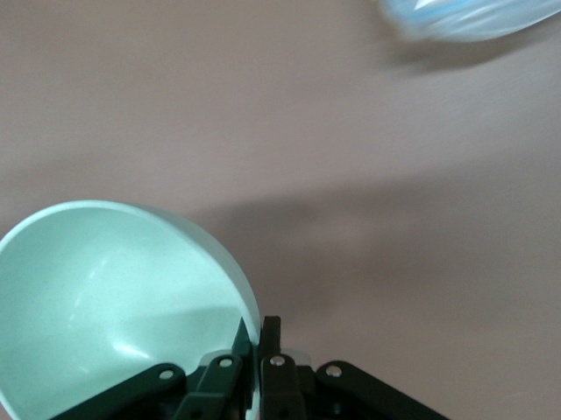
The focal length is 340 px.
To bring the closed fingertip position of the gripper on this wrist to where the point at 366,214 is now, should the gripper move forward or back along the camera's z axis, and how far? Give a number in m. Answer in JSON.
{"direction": "forward", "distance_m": 0.133}

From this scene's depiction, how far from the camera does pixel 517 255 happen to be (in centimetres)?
25.9

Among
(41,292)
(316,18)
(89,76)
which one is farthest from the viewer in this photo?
(89,76)

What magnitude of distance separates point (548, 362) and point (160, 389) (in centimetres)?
30.2

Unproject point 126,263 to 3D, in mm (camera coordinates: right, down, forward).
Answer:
(-79, 27, 170)

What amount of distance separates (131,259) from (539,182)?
0.914 feet

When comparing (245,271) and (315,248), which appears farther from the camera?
(245,271)

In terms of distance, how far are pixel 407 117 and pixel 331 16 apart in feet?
0.34

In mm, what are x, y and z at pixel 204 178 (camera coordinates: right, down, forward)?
(-80, -33, 349)

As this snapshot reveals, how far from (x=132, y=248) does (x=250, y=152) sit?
0.18m

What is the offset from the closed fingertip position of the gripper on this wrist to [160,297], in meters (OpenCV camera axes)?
(-0.053, -0.015, 0.013)

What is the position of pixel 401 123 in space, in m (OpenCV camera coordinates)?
(0.096, -0.071, 0.274)

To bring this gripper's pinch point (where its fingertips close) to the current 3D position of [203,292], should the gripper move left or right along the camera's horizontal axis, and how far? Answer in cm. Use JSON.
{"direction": "left", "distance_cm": 3.0}

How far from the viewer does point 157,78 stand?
34.8 centimetres

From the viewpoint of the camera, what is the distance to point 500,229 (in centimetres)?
26.0

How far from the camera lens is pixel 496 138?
0.826ft

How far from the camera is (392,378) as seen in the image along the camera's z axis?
31.3 centimetres

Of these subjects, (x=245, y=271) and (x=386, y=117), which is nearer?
(x=386, y=117)

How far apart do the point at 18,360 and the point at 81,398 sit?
0.107ft

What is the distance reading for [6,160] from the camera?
17.69 inches

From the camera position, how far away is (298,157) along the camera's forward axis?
1.017 ft

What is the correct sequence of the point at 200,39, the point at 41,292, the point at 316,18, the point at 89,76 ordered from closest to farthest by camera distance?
the point at 41,292 → the point at 316,18 → the point at 200,39 → the point at 89,76

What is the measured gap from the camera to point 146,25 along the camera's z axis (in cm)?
34.1

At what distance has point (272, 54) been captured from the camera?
0.30 metres

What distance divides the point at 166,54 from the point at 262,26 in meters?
0.11

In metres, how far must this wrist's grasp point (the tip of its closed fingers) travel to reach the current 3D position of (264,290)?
0.18

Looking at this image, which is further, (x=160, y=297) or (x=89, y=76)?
(x=89, y=76)
